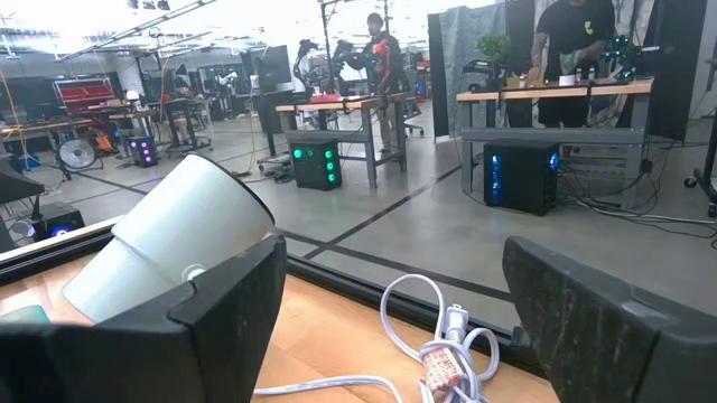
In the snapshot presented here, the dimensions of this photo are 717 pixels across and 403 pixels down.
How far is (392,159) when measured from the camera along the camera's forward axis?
10.683 feet

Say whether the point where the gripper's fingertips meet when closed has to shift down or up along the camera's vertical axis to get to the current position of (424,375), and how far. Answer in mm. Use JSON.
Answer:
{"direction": "down", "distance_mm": 125}

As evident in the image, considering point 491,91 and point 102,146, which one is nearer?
point 491,91

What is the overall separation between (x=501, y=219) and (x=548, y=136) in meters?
0.630

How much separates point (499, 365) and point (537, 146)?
212.7 centimetres

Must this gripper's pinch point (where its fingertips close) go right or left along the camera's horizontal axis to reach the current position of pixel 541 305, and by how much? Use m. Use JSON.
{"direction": "right", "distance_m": 0.032}

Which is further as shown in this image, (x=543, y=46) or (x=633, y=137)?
(x=543, y=46)

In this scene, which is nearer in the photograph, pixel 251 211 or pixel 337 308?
pixel 251 211

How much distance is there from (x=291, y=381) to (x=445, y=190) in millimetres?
2453

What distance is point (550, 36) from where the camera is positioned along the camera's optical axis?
2220 mm

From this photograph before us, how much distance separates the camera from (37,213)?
2.145 m

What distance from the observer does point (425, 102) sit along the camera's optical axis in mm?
4035

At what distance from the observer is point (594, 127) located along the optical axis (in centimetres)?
220.0

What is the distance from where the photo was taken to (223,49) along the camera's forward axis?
4160mm

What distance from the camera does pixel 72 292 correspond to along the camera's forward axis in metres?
0.265

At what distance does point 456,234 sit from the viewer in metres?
1.995

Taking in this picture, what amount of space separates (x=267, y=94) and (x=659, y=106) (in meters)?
2.779

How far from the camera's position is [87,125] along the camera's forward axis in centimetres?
402.4

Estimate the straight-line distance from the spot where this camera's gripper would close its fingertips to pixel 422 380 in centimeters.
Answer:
21.9

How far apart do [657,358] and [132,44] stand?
508.5 cm

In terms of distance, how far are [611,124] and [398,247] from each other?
5.085 feet

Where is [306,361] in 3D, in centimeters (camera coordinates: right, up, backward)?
(-4.9, -14.7, -33.6)

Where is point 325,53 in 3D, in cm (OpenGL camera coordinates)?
(-27.2, 121.7, -294.3)

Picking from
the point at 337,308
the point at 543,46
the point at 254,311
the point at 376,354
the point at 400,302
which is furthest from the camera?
the point at 543,46

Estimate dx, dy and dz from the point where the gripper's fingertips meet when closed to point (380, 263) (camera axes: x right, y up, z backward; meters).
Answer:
(0.094, -0.277, -1.664)

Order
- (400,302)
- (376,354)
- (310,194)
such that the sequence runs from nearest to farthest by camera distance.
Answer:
(376,354), (400,302), (310,194)

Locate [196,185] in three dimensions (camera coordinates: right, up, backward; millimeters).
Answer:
(-131, 14, -293)
